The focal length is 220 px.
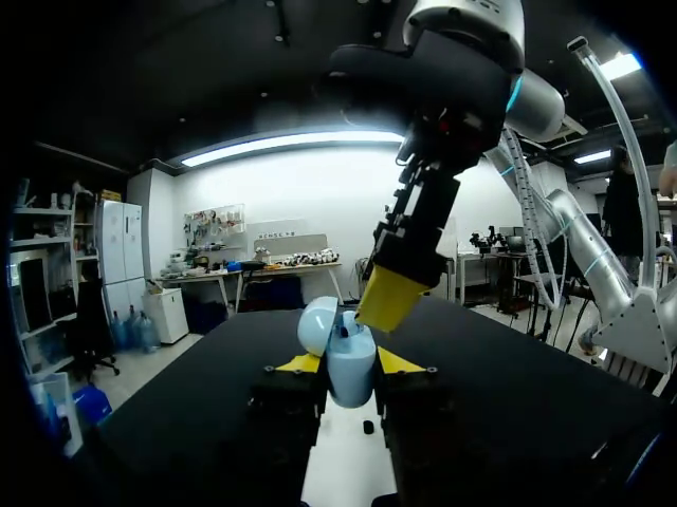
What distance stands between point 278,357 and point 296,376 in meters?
0.340

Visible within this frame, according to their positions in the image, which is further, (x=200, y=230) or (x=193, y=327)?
(x=200, y=230)

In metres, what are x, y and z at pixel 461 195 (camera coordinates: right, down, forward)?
(1.751, -1.144, 3.211)

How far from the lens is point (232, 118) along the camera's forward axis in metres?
2.373

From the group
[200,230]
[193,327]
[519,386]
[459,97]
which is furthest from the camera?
[200,230]

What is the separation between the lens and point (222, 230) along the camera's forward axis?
2.916 m

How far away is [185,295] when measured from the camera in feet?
8.672

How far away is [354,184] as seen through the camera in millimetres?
3109

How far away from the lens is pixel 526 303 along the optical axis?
7.780 ft

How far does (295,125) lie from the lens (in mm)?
2722

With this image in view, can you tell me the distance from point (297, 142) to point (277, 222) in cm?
117.4

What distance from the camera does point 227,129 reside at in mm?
2478

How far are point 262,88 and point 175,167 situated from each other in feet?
6.515

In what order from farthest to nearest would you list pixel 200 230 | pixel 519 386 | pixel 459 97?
pixel 200 230
pixel 519 386
pixel 459 97

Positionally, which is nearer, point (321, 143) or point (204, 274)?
point (204, 274)

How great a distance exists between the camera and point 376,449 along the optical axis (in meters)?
0.152

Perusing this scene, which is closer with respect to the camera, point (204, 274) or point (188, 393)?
point (188, 393)

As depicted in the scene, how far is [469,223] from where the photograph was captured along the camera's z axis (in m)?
3.226

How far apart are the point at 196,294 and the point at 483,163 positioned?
531.4 cm

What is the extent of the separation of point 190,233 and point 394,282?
387.2 cm

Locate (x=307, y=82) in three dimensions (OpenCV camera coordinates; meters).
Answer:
(-0.622, -2.435, 2.170)

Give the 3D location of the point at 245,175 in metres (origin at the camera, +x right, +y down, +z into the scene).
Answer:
(-1.660, -1.385, 2.936)

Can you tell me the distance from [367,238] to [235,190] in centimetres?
215.3
